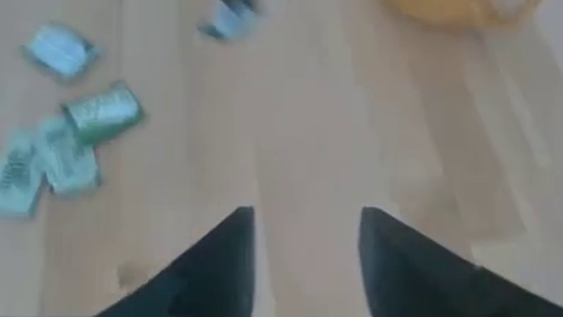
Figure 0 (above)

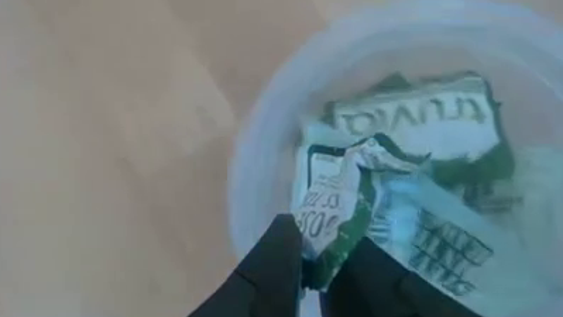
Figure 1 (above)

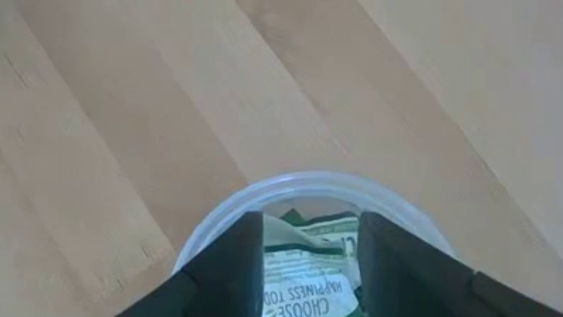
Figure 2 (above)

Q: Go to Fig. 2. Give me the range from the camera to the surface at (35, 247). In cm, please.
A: approximately 21.3cm
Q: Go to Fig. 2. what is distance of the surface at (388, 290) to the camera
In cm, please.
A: approximately 8.5cm
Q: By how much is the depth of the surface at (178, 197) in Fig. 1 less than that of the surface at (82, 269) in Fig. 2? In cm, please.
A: 3.1cm
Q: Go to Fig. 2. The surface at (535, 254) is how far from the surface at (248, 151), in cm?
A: approximately 13.5cm
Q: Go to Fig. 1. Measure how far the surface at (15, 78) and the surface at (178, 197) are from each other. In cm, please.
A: approximately 8.8cm
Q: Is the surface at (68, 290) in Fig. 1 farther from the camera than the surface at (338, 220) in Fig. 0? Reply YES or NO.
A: NO
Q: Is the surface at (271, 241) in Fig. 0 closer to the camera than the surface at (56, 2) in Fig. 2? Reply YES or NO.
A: NO
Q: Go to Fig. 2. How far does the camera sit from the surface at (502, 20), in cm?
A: approximately 21.9cm
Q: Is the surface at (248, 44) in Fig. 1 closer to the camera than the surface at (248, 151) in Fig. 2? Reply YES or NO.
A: YES
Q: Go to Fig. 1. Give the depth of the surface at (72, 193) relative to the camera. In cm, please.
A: approximately 18.7cm
